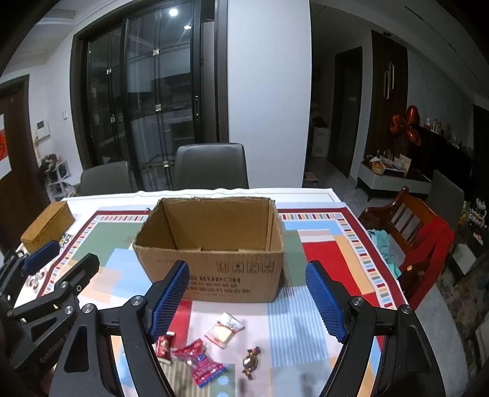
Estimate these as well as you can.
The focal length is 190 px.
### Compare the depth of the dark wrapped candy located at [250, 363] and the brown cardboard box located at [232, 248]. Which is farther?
brown cardboard box

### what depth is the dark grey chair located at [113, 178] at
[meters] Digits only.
0.761

